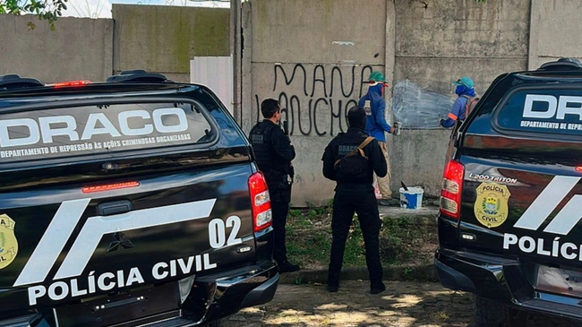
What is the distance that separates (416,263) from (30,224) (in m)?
4.27

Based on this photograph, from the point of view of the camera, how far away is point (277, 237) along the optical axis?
638cm

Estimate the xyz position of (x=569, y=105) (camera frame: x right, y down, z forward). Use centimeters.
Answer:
(174, -36, 377)

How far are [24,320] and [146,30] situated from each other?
658 centimetres

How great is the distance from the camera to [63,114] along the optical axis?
354 cm

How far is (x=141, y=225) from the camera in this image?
11.2ft

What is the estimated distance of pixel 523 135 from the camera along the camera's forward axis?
3.80 metres

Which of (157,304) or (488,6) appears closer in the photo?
(157,304)

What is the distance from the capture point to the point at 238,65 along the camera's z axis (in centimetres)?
866

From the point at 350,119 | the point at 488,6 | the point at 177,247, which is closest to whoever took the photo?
the point at 177,247

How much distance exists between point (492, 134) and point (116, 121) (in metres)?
2.29

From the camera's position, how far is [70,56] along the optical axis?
30.2 ft

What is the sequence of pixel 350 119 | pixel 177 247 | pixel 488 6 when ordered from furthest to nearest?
pixel 488 6
pixel 350 119
pixel 177 247

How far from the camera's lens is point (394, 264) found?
654cm

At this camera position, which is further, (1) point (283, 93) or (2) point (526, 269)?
(1) point (283, 93)

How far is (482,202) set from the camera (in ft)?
12.5

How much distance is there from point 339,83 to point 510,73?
4.66 meters

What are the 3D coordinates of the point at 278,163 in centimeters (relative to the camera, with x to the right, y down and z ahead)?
(-12, 0, 616)

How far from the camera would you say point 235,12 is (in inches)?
339

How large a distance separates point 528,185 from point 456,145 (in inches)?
24.4

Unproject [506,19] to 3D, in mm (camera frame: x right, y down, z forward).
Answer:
(3082, -2067, 8698)

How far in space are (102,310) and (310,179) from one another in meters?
5.56
